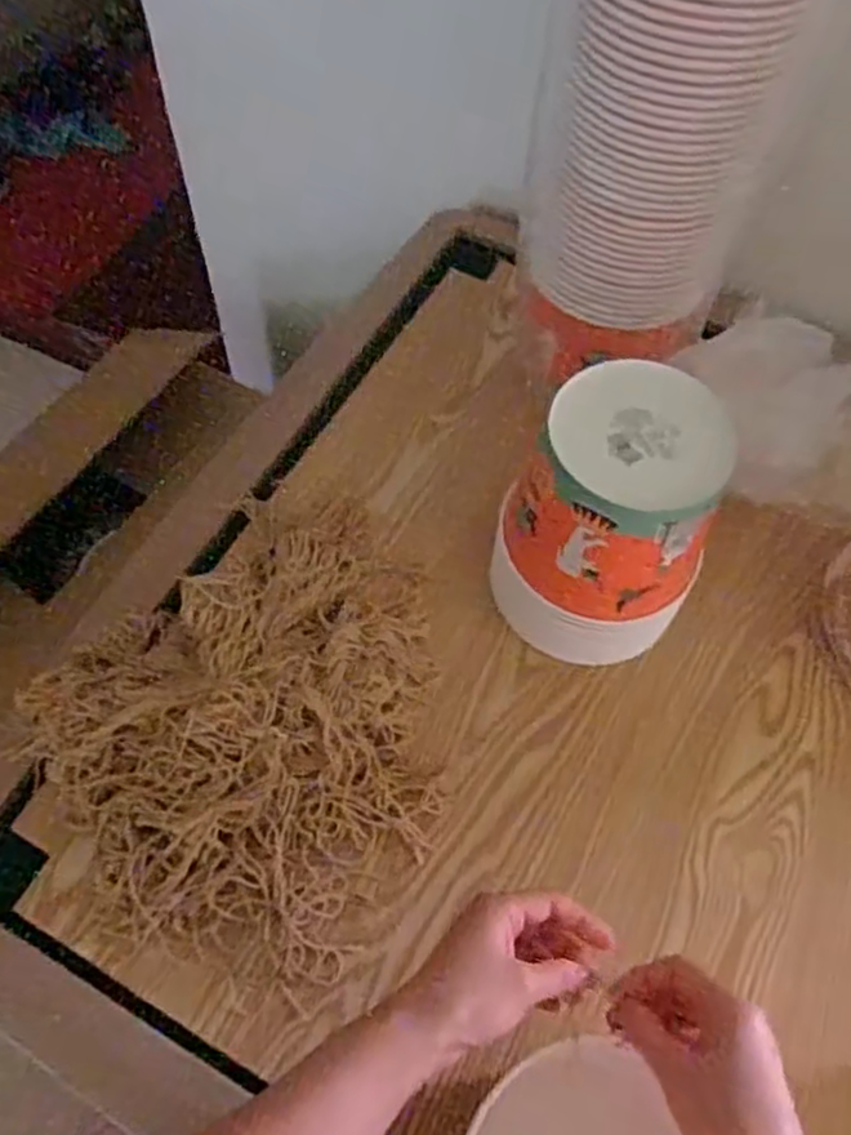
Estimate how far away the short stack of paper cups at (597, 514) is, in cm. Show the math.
Edge pixels: (656, 361), (558, 659)
Physical size: about 23.9 cm
Size in the image = sqrt((656 - 558)^2 + (659 - 361)^2) = 314 px
Focal length: about 830 px
Distance from the camera = focal length * physical size / size in the image = 830 * 23.9 / 314 = 63.2 cm
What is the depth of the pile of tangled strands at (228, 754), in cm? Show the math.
Edge pixels: (291, 509), (291, 1002)
Physical size: about 37.6 cm
Size in the image = 1002 - 509 = 493 px
Distance from the camera = focal length * physical size / size in the image = 830 * 37.6 / 493 = 63.3 cm
